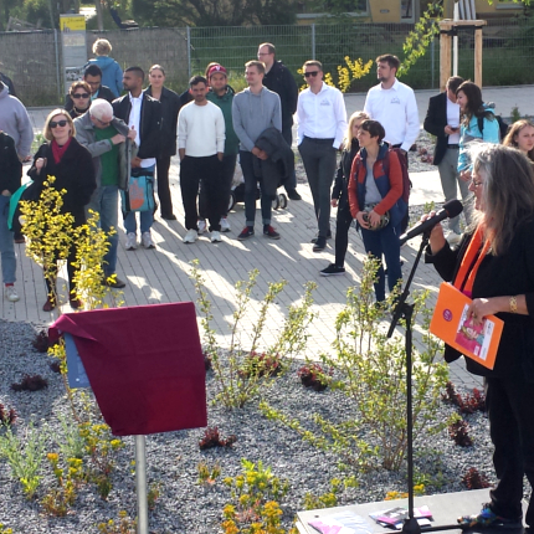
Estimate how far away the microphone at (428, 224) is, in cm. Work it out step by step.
Edge pixels: (399, 238), (462, 203)
Real span across the view ≈ 30.8 cm
Span in the image = sqrt((462 - 399)^2 + (238 - 203)^2) = 72 px
Focal length ≈ 1030 px
Depth = focal length * real span / span in the image = 1030 * 30.8 / 72 = 440.6 cm
